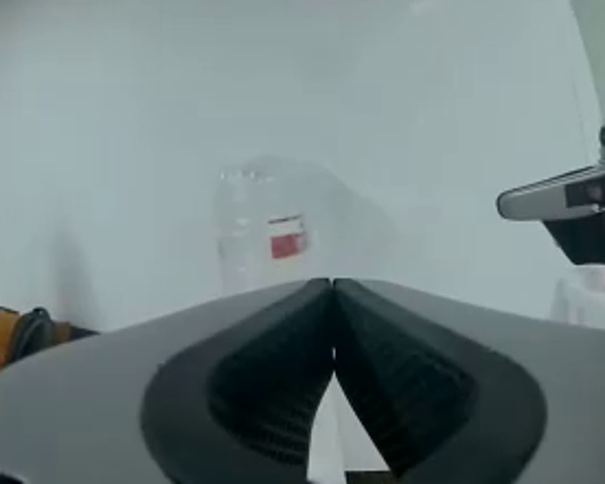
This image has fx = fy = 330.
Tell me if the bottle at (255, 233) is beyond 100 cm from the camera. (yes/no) No.
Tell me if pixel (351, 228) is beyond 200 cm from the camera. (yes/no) No.
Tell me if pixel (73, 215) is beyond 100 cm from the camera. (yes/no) Yes.
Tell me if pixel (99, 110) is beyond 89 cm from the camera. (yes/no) Yes.
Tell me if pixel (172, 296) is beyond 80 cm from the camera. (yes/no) Yes.
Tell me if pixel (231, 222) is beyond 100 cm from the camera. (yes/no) No.
